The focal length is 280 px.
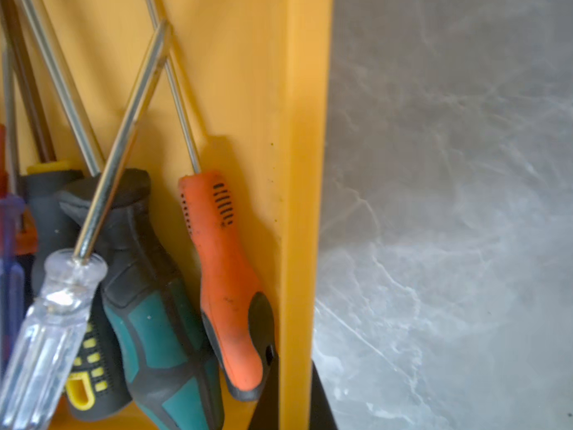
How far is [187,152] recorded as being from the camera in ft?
0.358

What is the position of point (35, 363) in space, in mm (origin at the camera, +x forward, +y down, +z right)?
(87, 44, -79)

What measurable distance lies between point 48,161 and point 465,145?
16.5cm

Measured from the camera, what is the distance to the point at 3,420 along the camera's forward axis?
0.088 metres

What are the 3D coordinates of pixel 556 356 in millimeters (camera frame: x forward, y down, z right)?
(143, 67, 137)

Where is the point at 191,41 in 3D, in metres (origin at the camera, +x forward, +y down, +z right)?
(0.099, -0.058, -0.034)

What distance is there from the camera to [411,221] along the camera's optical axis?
0.125 m

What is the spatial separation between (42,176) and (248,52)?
0.273 feet

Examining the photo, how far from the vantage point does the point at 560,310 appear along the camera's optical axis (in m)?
0.136

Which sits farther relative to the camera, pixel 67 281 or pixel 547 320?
pixel 547 320

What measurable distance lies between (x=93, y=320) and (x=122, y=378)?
0.084 ft

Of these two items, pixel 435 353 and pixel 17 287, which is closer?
pixel 17 287

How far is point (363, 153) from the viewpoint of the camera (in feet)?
0.385

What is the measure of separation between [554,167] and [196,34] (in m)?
0.152

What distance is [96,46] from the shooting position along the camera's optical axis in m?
0.099

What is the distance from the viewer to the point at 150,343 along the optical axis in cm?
9.7

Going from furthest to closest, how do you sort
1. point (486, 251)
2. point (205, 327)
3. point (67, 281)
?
point (486, 251) > point (205, 327) > point (67, 281)

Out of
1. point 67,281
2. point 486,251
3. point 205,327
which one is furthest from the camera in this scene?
point 486,251

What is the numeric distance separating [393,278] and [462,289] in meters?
0.033

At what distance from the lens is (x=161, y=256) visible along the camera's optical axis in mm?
103

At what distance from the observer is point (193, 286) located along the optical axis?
0.122m

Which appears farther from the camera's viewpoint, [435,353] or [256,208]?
[435,353]

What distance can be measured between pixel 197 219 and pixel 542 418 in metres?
0.207
